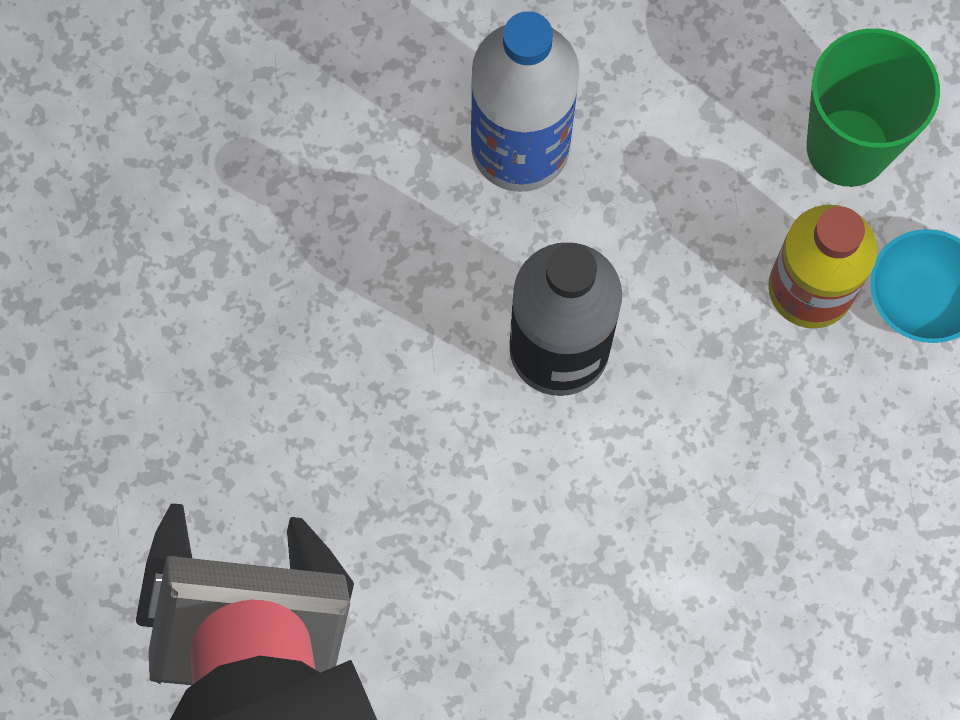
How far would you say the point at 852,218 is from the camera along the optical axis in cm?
139.1

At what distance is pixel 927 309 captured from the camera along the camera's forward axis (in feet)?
4.913

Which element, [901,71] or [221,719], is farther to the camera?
[901,71]

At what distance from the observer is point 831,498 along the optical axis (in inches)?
57.74

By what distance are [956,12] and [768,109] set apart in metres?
0.153

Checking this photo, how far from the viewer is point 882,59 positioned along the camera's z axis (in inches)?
57.76

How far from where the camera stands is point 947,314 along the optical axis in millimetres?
1496

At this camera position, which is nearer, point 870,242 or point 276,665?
point 276,665

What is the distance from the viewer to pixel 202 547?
1.455 metres

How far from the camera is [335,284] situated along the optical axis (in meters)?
1.503

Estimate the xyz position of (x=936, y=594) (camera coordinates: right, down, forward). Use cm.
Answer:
(29.7, 15.3, 145.0)

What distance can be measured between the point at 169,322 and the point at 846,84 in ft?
1.582

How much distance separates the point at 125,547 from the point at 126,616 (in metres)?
0.045

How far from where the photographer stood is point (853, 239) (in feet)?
4.551

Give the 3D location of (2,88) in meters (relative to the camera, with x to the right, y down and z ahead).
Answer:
(-0.330, -0.187, 1.539)

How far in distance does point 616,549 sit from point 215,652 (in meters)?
0.501

